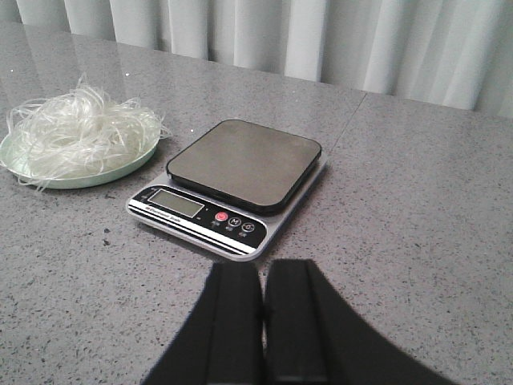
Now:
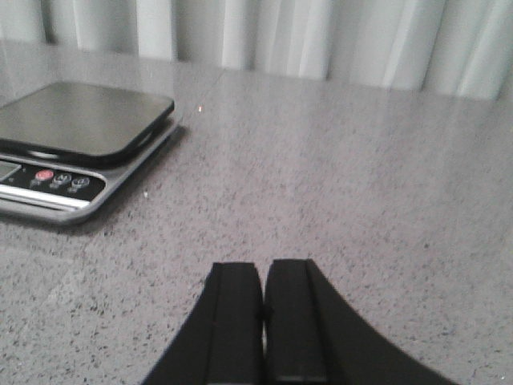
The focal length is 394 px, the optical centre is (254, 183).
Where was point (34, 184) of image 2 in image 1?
[214, 224]
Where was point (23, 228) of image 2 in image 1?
[205, 259]
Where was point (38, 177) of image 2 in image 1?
[217, 218]
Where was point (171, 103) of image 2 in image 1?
[319, 148]
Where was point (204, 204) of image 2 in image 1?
[343, 256]
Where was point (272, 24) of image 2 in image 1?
[421, 51]
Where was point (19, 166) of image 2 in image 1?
[203, 205]
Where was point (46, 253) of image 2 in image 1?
hidden
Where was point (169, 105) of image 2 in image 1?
[318, 151]
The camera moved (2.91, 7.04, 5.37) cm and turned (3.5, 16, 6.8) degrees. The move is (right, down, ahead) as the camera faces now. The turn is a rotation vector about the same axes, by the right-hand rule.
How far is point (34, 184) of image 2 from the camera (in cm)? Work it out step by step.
Match in image 1: (214, 224)
Lens distortion: small
Corrected for the turn = (214, 224) rotated by (-3.5, -16, -6.8) degrees = (103, 264)
Shift in y = 264 - 184 = 80 px
Pixels from centre = 264 - 183 = 81 px
Depth = (focal length × move down - pixels from centre × move ahead) / shift = (394 × 7.04 - 81 × 5.37) / 80 = (2773.76 - 434.97) / 80 = 2338.79 / 80 = 29.2 cm
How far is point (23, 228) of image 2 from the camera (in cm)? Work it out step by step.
Match in image 1: (205, 259)
Lens distortion: small
Corrected for the turn = (205, 259) rotated by (-3.5, -16, -6.8) degrees = (97, 304)
Shift in y = 304 - 228 = 76 px
Pixels from centre = 304 - 183 = 121 px
Depth = (focal length × move down - pixels from centre × move ahead) / shift = (394 × 7.04 - 121 × 5.37) / 76 = (2773.76 - 649.77) / 76 = 2123.99 / 76 = 27.9 cm
